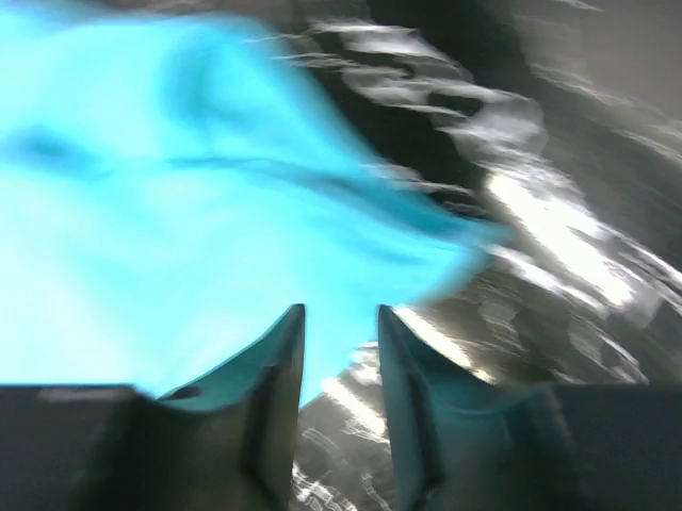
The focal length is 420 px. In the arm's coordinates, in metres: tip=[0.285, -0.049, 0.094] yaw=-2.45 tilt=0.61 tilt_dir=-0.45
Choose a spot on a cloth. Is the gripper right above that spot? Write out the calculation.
Cloth: at (190, 194)
Going straight down, the gripper lands at: (382, 252)
Offset right in the image ≈ -0.113 m
Offset up in the image ≈ 0.027 m
Image right, in the arm's axes = (cos(yaw), sin(yaw)) = (cos(-2.45), sin(-2.45)) = (-0.770, -0.638)
Image up, in the arm's axes = (-sin(yaw), cos(yaw)) = (0.638, -0.770)
Move = offset right * image right + offset up * image up = -0.113 * (-0.770, -0.638) + 0.027 * (0.638, -0.770) = (0.104, 0.051) m
New position = tip + move = (0.285, -0.049) + (0.104, 0.051) = (0.389, 0.002) m
Length of the move = sqrt(0.104^2 + 0.051^2) = 0.116 m
Lined up (within 0.02 m)? 0.116 >= 0.02, so no
